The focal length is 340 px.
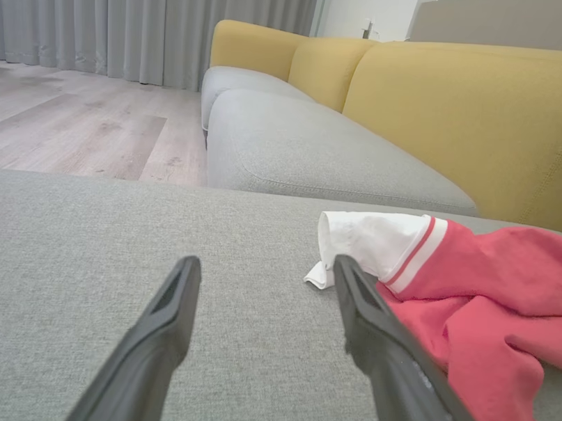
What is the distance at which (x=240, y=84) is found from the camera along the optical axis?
169.4 cm

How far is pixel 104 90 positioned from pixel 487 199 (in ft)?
9.053

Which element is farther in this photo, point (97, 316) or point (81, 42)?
point (81, 42)

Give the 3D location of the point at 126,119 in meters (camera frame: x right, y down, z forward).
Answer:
(-0.928, -0.546, 2.041)

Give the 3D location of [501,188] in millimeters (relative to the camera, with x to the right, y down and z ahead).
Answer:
(490, -49, 780)

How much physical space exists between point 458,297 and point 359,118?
4.471 feet

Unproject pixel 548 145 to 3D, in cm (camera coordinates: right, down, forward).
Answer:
(53.5, -13.1, 70.3)

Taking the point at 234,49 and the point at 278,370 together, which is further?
the point at 234,49

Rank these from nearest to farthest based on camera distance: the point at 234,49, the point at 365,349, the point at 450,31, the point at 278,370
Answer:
the point at 365,349
the point at 278,370
the point at 450,31
the point at 234,49

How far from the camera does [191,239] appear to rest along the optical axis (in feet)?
0.950

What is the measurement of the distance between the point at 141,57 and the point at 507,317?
3.670m

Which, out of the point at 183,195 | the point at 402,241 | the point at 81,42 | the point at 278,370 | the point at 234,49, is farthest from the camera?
the point at 81,42

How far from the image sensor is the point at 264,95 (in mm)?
1374

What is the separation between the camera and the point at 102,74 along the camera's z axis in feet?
10.643

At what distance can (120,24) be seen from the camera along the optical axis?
311.3 cm

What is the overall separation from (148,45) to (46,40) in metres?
0.898

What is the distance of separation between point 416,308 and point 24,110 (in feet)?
7.269

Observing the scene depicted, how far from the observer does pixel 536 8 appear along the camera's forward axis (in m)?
1.117

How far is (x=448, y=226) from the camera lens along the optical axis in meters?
0.258

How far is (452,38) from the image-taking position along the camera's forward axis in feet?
4.880

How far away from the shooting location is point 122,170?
4.401 feet

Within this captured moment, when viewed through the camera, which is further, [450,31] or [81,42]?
[81,42]

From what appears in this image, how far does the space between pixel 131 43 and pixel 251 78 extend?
182.3 centimetres
